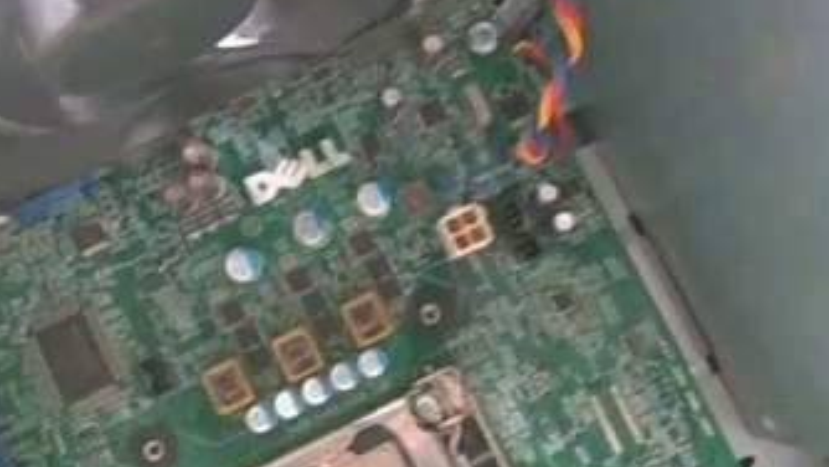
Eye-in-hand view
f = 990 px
> the chip at pixel (68,341) how wide
Report lengths in centimetres. Just the number.
1.5
> How far is the white label at pixel (311,165) from me, looking through this camera (centimetres)? Just the number.
24.7
> Looking at this picture, how long is the chip at pixel (68,341) (centimetres)? Just the number.
2.1
